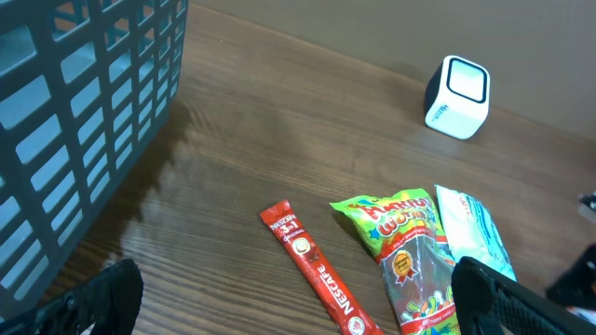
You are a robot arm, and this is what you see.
Report the depth value at the small white barcode scanner. [cm] Answer in JSON. Answer: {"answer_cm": 49.6}
From this photo, how wide is the small white barcode scanner (cm)? Answer in JSON. Answer: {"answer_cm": 10.5}
